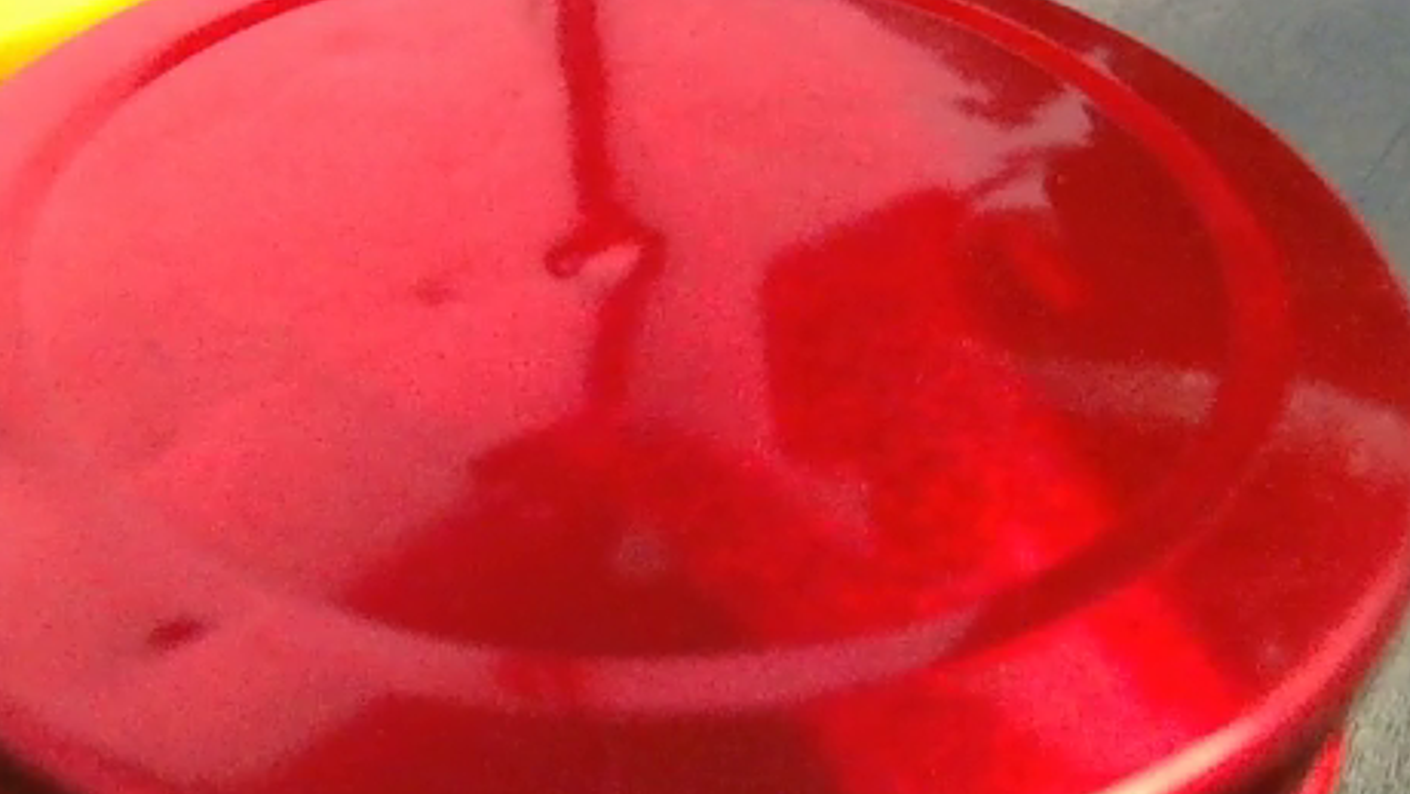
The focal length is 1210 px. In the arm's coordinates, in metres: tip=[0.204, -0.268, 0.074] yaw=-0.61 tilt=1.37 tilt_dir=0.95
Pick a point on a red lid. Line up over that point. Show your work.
Red lid: pixel (645, 421)
Spot straight below the gripper: (599, 723)
Gap right in the image ≈ -0.001 m
Gap up in the image ≈ -0.024 m, ignoring height (the point only appears above the landing spot because of the viewpoint)
Image right, in the arm's axes = (cos(yaw), sin(yaw)) = (cos(-0.61), sin(-0.61)) = (0.820, -0.573)
Image up, in the arm's axes = (-sin(yaw), cos(yaw)) = (0.573, 0.820)
Move = gap right × image right + gap up × image up = -0.001 × (0.820, -0.573) + (-0.024) × (0.573, 0.820) = (-0.015, -0.019) m
Target = tip + move = (0.204, -0.268) + (-0.015, -0.019) = (0.189, -0.287) m
Length of the move = √((-0.015)² + (-0.019)²) = 0.024 m
Lined up before moving (within 0.02 m)? 0.024 ≥ 0.02, so no
